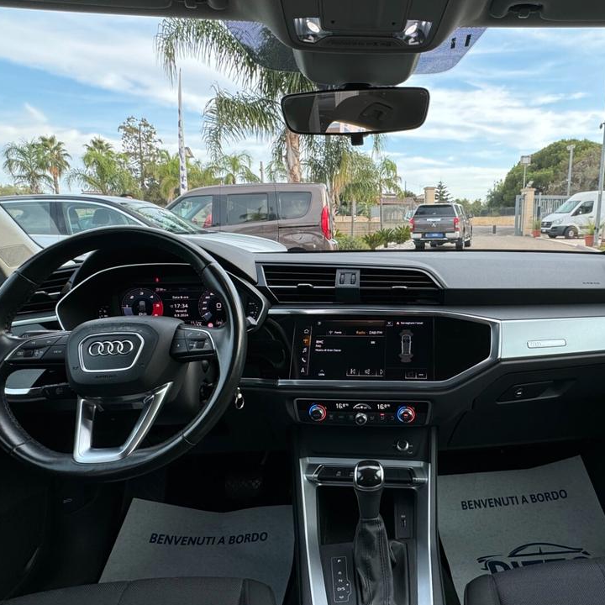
The steering wheel and the silver interior accent at (602, 334) differ in depth, and the closer of them is the steering wheel.
Measured from the camera, the floor mat at (203, 544) is 127 centimeters away.
distance from the steering wheel at (112, 365) to the silver interior accent at (602, 334) is roughly 80 centimeters
